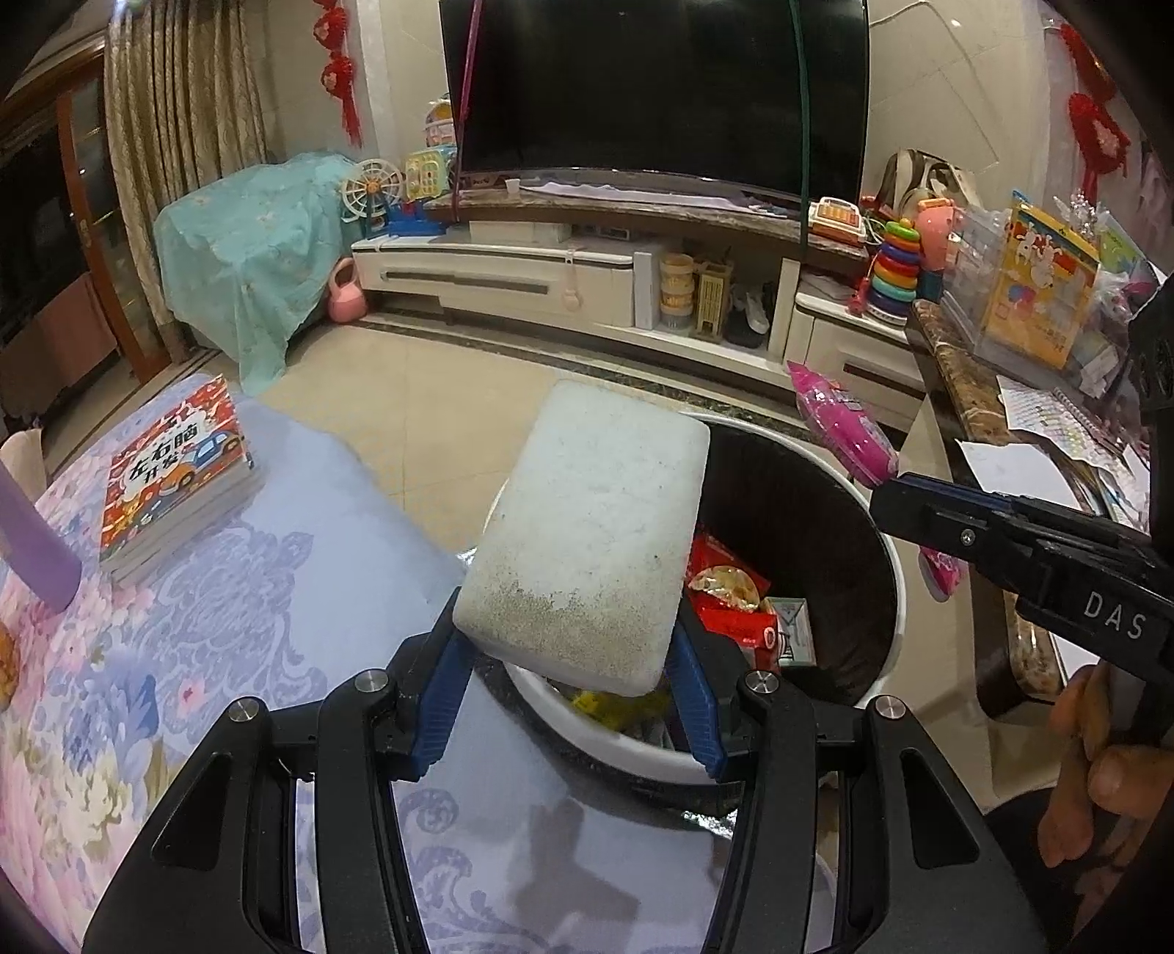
Query: Tell me the coordinates of the TV in the camera's frame of reference, where the axes are x right, y down, z forward, in centimetres.
Result: [33.2, -89.6, 81.8]
